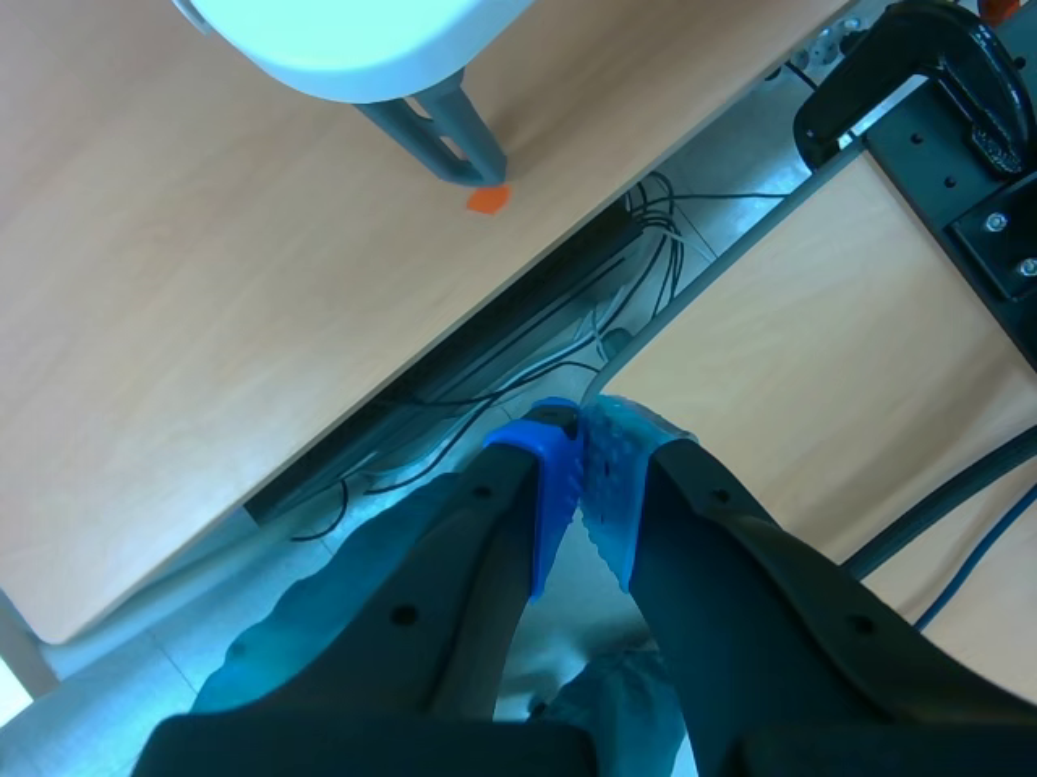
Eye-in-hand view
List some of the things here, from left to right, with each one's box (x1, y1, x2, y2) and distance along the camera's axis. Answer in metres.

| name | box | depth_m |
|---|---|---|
| white plastic stool | [173, 0, 533, 186] | 0.195 |
| orange tape piece | [467, 185, 510, 215] | 0.416 |

